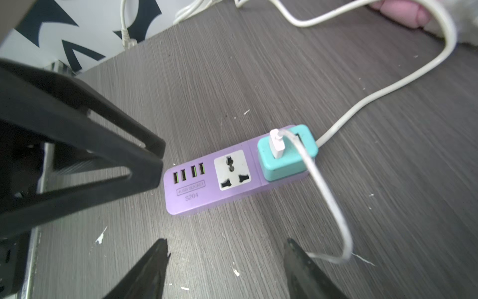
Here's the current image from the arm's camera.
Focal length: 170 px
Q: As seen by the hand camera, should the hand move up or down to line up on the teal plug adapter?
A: up
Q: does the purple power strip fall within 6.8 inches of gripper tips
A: Yes
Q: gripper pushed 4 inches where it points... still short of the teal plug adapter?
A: No
